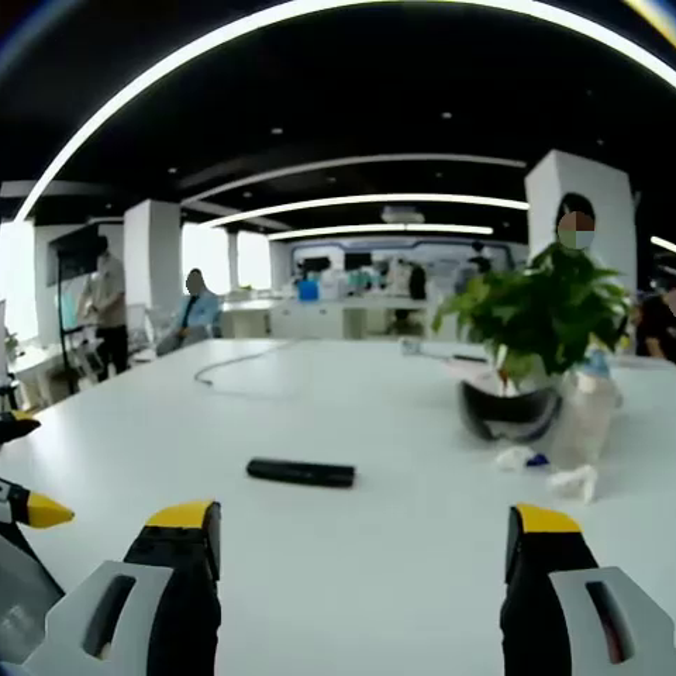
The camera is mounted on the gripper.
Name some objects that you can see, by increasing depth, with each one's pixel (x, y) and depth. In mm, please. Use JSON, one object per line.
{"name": "crumpled white tissue", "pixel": [580, 482], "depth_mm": 279}
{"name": "clear plastic bottle", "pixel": [590, 396], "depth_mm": 291}
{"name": "crumpled white tissue", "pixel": [514, 458], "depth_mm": 365}
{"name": "green potted plant", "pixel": [535, 323], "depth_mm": 413}
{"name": "blue container", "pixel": [307, 290], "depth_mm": 3492}
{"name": "ceiling projector", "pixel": [392, 214], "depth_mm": 4826}
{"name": "computer monitor", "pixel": [320, 264], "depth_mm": 4978}
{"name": "computer monitor", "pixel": [352, 259], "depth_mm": 5083}

